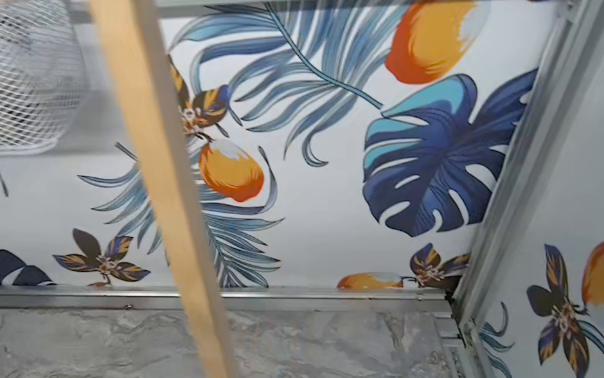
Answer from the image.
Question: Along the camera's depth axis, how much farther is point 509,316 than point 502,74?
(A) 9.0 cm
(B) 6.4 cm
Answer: A

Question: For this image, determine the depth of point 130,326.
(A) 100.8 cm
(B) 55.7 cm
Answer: B

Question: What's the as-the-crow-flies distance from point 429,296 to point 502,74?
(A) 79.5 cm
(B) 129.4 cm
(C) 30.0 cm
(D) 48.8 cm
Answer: C

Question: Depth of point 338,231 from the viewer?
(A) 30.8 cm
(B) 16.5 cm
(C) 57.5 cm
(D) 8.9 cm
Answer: C

